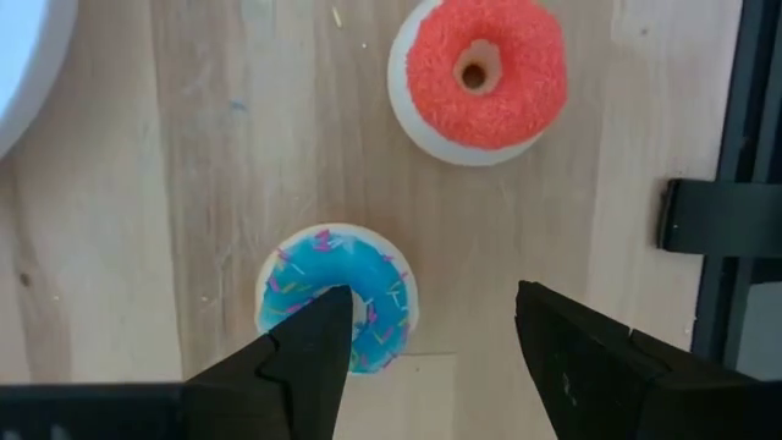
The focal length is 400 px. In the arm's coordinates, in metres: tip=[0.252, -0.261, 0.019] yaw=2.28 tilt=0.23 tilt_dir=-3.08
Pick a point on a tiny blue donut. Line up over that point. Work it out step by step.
Tiny blue donut: pixel (332, 263)
Spot straight below the gripper: (418, 274)
Gap right in the picture ≈ -0.027 m
Gap up in the picture ≈ 0.007 m
Picture right, in the arm's axes = (cos(yaw), sin(yaw)) = (cos(2.28), sin(2.28)) = (-0.651, 0.759)
Picture up, in the arm's axes = (-sin(yaw), cos(yaw)) = (-0.759, -0.651)
Move = gap right × picture right + gap up × picture up = -0.027 × (-0.651, 0.759) + 0.007 × (-0.759, -0.651) = (0.012, -0.025) m
Goal = tip + move = (0.252, -0.261) + (0.012, -0.025) = (0.264, -0.286) m
Distance to move = √(0.012² + (-0.025)²) = 0.028 m
Lined up before the move (within 0.02 m)? 0.028 ≥ 0.02, so no
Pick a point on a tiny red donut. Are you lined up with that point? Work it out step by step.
Tiny red donut: pixel (477, 76)
Spot straight below the gripper: (418, 274)
Gap right in the picture ≈ 0.014 m
Gap up in the picture ≈ 0.059 m
Picture right, in the arm's axes = (cos(yaw), sin(yaw)) = (cos(2.28), sin(2.28)) = (-0.651, 0.759)
Picture up, in the arm's axes = (-sin(yaw), cos(yaw)) = (-0.759, -0.651)
Move = gap right × picture right + gap up × picture up = 0.014 × (-0.651, 0.759) + 0.059 × (-0.759, -0.651) = (-0.054, -0.028) m
Goal = tip + move = (0.252, -0.261) + (-0.054, -0.028) = (0.198, -0.289) m
Distance to move = √((-0.054)² + (-0.028)²) = 0.061 m
Lined up (within 0.02 m)? 0.061 ≥ 0.02, so no
